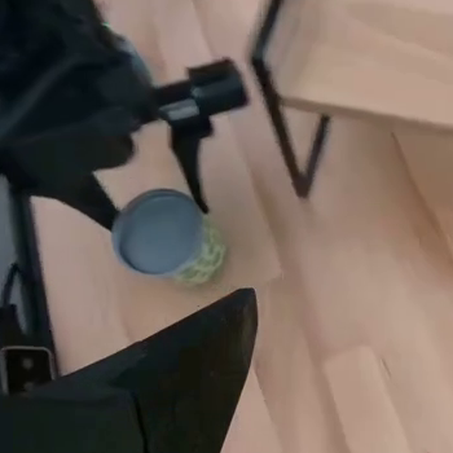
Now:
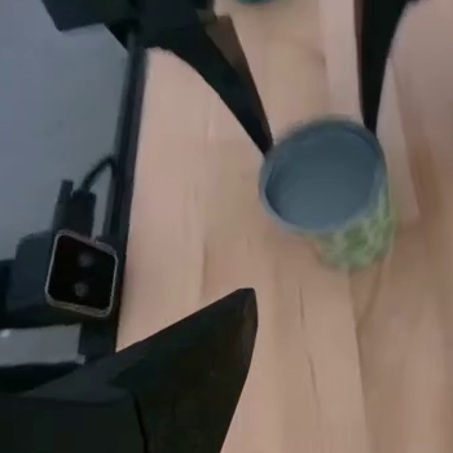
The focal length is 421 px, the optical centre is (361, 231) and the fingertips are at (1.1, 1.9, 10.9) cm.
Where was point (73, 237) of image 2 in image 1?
[14, 348]
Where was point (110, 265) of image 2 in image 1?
[46, 359]
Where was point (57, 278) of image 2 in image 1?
[12, 384]
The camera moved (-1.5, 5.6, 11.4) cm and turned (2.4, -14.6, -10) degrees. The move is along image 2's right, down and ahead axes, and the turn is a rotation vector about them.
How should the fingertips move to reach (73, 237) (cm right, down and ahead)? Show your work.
In image 1: (14, 348)
Lens distortion: small
Without the rotation = (14, 348) rotated by (-2.4, 14.6, 10) degrees = (150, 303)
Shift in x = 150 − 73 = 77 px
Pixels from centre = 150 − 361 = -211 px
Depth = (focal length × move right − pixels from centre × move ahead) ÷ shift = (421 × (-1.5) − (-211) × 11.4) ÷ 77 = (-631.5 − (-2405.4)) ÷ 77 = 1773.9 ÷ 77 = 23.0 cm
Right of the camera ≈ -15.9 cm
Down from the camera ≈ 0.3 cm
Offset = (right, down, depth) − fingertips = (-15.9, 0.3, 23.0) − (1.1, 1.9, 10.9) = (-17.0, -1.6, 12.1) cm
Between the fingers? no
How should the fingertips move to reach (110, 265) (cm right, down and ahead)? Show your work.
In image 1: (46, 359)
Lens distortion: small
Without the rotation = (46, 359) rotated by (-2.4, 14.6, 10) degrees = (171, 318)
Shift in x = 171 − 110 = 61 px
Pixels from centre = 171 − 361 = -190 px
Depth = (focal length × move right − pixels from centre × move ahead) ÷ shift = (421 × (-1.5) − (-190) × 11.4) ÷ 61 = (-631.5 − (-2166)) ÷ 61 = 1534.5 ÷ 61 = 25.2 cm
Right of the camera ≈ -15.2 cm
Down from the camera ≈ 2.1 cm
Offset = (right, down, depth) − fingertips = (-15.2, 2.1, 25.2) − (1.1, 1.9, 10.9) = (-16.3, 0.2, 14.3) cm
Between the fingers? no
